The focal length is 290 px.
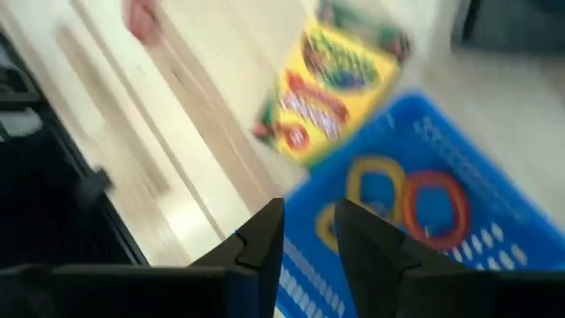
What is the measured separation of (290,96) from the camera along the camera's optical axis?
21.5 cm

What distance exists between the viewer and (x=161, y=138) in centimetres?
27.4

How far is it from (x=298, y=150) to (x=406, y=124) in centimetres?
7.8

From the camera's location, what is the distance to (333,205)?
0.713ft

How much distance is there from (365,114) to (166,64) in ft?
0.602

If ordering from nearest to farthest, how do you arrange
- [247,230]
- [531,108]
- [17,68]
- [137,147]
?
[247,230] < [531,108] < [137,147] < [17,68]

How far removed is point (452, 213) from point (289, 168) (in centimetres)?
12.1

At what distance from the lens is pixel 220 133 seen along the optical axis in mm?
252

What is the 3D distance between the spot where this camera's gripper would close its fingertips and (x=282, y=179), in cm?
12.9

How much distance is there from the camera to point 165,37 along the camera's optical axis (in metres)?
0.257

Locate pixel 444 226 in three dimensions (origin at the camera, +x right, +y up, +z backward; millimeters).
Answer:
(112, -45, -197)

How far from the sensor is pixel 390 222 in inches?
8.17

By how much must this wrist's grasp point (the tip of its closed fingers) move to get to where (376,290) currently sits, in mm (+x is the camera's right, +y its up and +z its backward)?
(12, -13, 40)

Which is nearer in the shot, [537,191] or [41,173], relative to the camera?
[537,191]

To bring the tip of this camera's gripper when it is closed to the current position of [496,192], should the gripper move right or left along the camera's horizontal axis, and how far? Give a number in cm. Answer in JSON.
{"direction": "right", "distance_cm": 10.2}

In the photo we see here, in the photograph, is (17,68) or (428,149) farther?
(17,68)

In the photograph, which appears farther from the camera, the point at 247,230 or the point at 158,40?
the point at 158,40

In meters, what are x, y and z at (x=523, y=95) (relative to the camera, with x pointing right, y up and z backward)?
(0.148, 0.040, -0.175)

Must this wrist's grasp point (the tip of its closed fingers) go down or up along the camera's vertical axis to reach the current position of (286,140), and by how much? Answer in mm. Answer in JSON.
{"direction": "up", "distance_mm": 34}

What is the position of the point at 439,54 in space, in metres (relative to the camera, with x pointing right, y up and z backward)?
(0.103, 0.070, -0.187)

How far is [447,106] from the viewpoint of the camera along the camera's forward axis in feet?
0.621

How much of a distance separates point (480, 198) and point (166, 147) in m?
0.258

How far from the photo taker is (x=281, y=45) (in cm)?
22.2

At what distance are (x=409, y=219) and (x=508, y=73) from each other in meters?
0.111

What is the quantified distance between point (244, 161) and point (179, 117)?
0.250ft

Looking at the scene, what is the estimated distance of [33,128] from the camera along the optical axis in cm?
32.5

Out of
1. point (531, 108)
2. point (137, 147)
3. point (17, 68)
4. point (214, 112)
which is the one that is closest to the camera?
point (531, 108)
